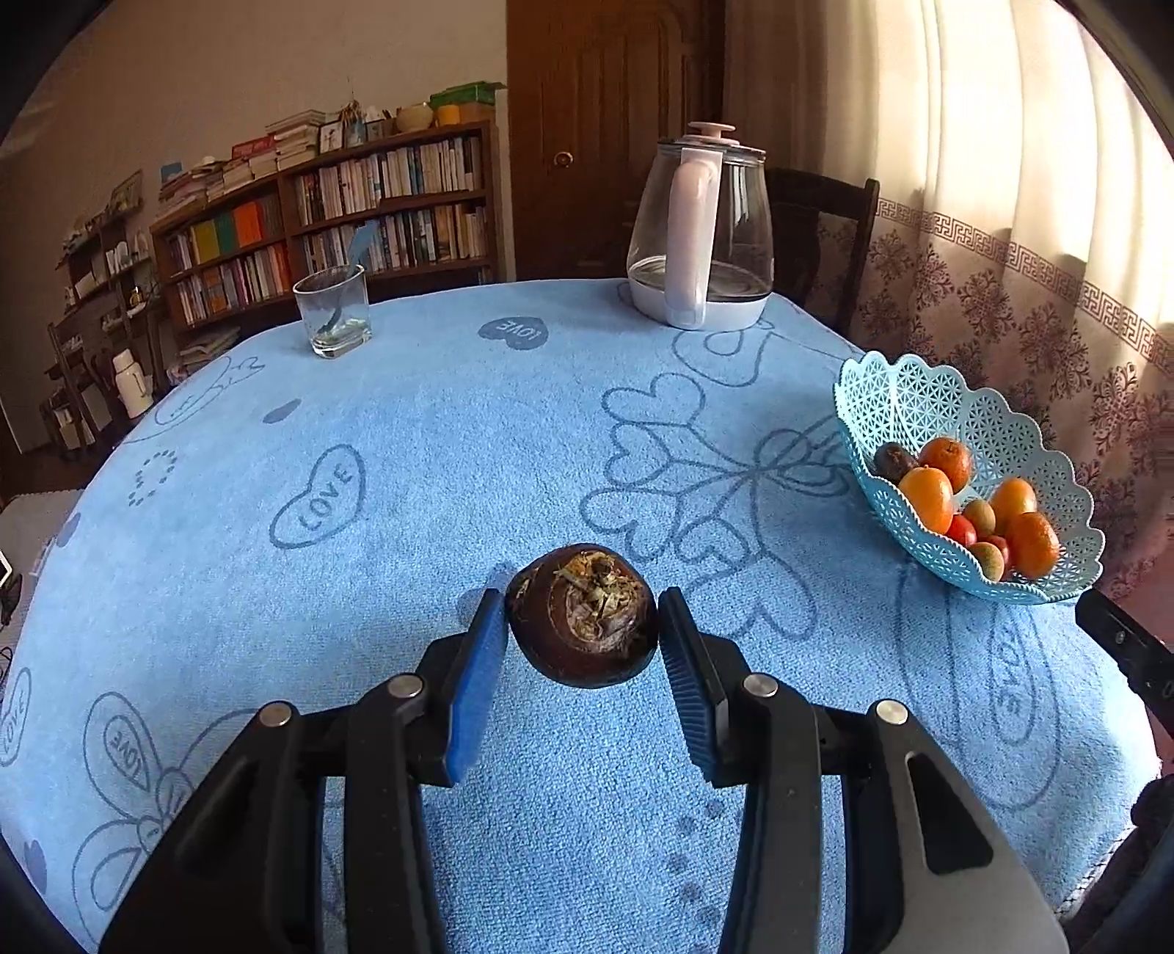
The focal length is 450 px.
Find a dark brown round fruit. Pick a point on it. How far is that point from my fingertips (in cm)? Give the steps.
Where the fingertips would meet: pixel (582, 601), depth ≈ 13.1 cm
Dark brown round fruit: pixel (580, 610), depth ≈ 10.9 cm
Forward = object depth − fingertip depth = 10.9 − 13.1 = -2.2 cm
Right of the fingertips ≈ 0.0 cm
Down from the fingertips ≈ -0.3 cm
Total distance = √(forward² + right² + down²) = √((-2.2)² + 0.0² + (-0.3)²) = 2.2 cm
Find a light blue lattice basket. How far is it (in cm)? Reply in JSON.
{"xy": [910, 402], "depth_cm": 26.7}
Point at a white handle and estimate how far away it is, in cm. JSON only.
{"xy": [695, 190], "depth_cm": 28.2}
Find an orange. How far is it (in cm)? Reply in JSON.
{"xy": [927, 488], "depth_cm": 18.1}
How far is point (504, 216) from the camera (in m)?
1.492
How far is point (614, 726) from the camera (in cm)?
14.6
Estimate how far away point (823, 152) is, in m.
0.877
